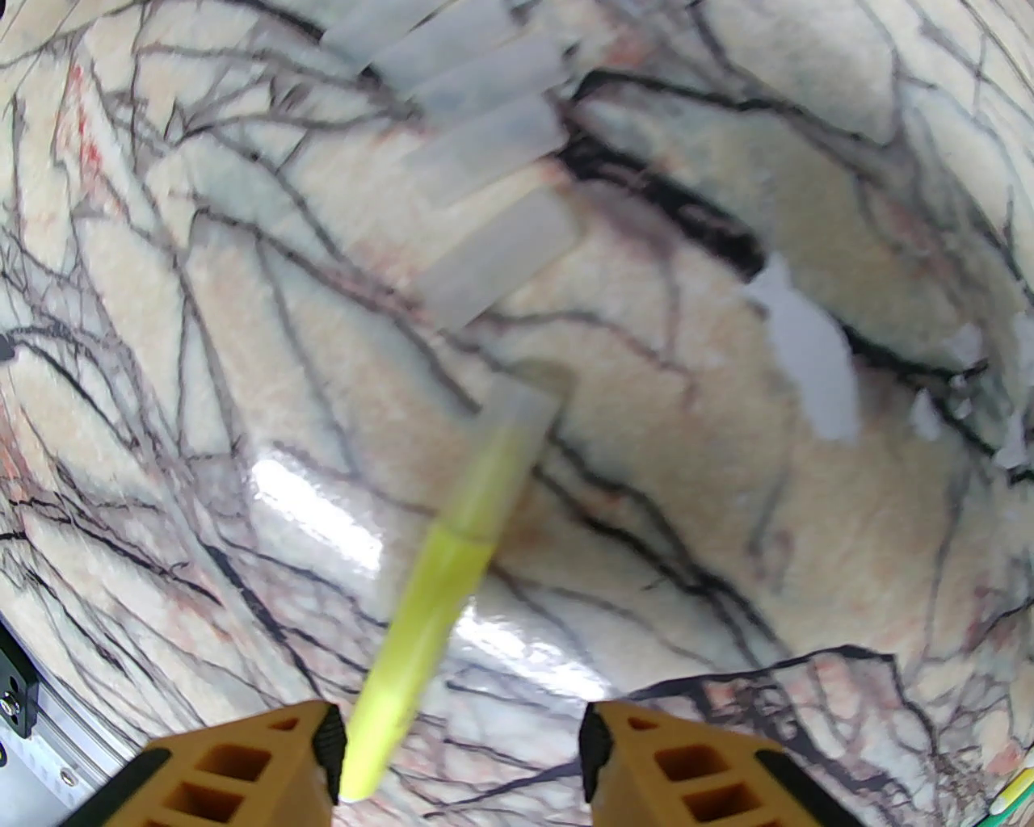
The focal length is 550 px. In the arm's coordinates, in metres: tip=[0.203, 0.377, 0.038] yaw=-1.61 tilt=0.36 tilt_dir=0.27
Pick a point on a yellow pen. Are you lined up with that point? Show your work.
Yellow pen: pixel (428, 598)
Where the gripper would land: (493, 596)
Offset right in the picture ≈ -0.014 m
Offset up in the picture ≈ 0.004 m
Picture right, in the arm's axes = (cos(yaw), sin(yaw)) = (cos(-1.61), sin(-1.61)) = (-0.039, -0.999)
Picture up, in the arm's axes = (-sin(yaw), cos(yaw)) = (0.999, -0.039)
Move = offset right · picture right + offset up · picture up = -0.014 · (-0.039, -0.999) + 0.004 · (0.999, -0.039) = (0.005, 0.014) m
New position = tip + move = (0.203, 0.377) + (0.005, 0.014) = (0.208, 0.391) m
Distance to move = √(0.005² + 0.014²) = 0.015 m
Lined up (within 0.02 m)? 0.015 < 0.02, so yes
